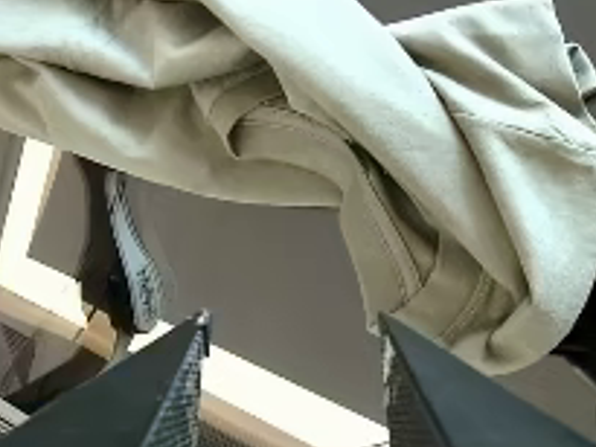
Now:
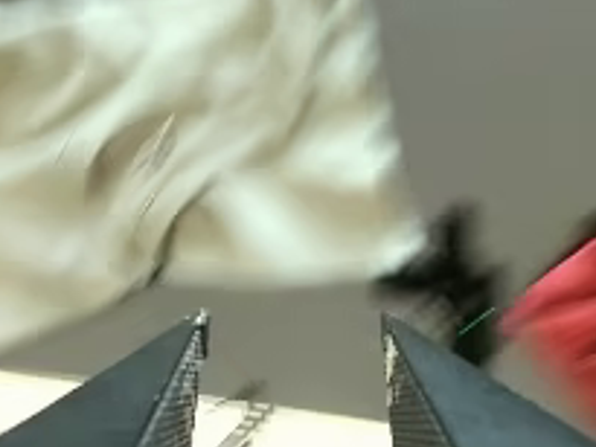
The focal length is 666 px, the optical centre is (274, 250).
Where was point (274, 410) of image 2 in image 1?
out of view
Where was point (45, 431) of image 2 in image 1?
on the gripper
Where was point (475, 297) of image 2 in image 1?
out of view
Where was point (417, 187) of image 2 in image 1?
out of view
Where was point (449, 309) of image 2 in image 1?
out of view
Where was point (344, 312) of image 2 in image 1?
out of view
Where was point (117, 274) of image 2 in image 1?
hidden
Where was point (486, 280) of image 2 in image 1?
out of view
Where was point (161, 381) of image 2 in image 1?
on the gripper
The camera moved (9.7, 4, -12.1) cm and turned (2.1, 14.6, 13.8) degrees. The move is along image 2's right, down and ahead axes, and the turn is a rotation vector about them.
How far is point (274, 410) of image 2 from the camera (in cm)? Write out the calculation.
Match in image 1: out of view, so can't triangulate
Depth ≈ 45.6 cm
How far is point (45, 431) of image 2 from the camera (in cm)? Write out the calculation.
Match in image 1: it moves with the camera, so can't triangulate
Depth ≈ 10.5 cm
